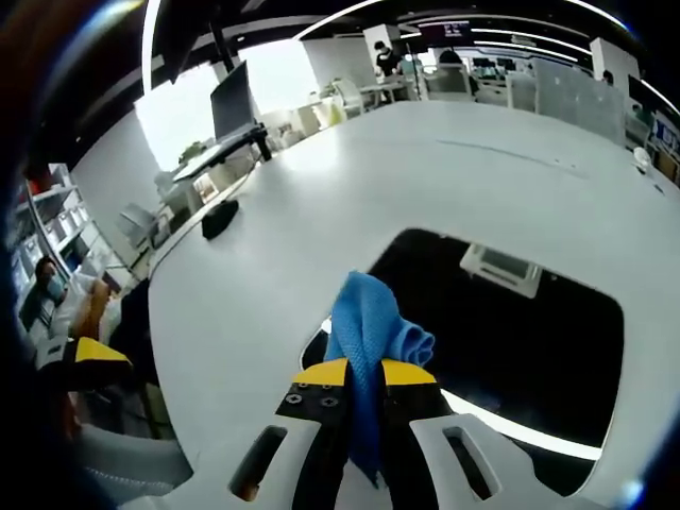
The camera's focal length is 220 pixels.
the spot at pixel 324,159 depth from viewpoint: 425 millimetres
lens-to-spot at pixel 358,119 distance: 686 millimetres
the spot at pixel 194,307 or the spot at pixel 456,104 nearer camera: The spot at pixel 194,307
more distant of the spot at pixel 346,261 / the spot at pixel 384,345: The spot at pixel 346,261
